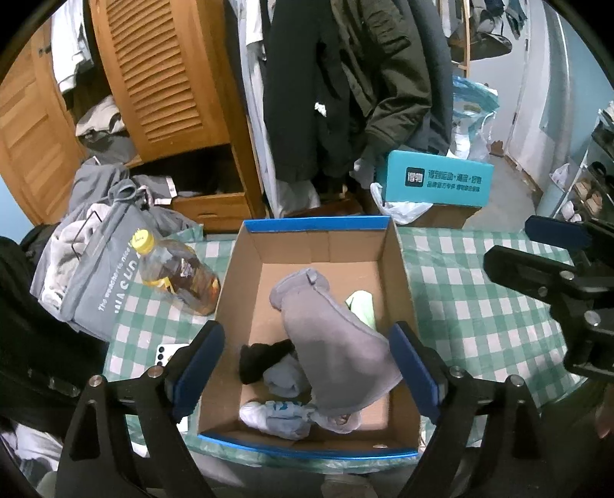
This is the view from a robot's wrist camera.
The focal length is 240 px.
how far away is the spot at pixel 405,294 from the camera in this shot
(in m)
Approximately 0.257 m.

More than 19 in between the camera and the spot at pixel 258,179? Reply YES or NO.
YES

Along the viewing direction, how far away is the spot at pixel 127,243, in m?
0.448 m or so.

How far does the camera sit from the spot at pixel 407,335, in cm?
9.9 cm or so.

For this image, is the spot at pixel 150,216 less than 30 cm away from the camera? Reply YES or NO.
NO

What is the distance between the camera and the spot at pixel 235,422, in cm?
Approximately 25.9 cm.

